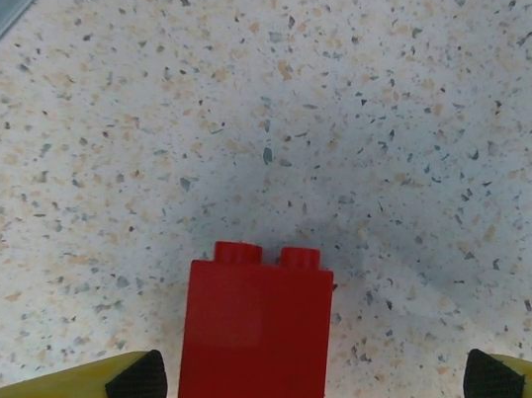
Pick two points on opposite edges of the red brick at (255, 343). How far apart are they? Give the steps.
Actual size ≈ 3.4 cm
Edges: (184, 337), (328, 350)
Size in the image = √((328 − 184)² + (350 − 337)²) = 145 px
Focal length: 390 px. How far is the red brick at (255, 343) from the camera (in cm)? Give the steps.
Depth = focal length × actual size ÷ size in the image = 390 × 3.4 ÷ 145 = 9.1 cm
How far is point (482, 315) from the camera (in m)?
0.114
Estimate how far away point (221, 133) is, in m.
0.118
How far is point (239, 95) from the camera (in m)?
0.119
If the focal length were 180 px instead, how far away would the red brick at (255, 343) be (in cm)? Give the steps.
Depth = focal length × actual size ÷ size in the image = 180 × 3.4 ÷ 145 = 4.2 cm
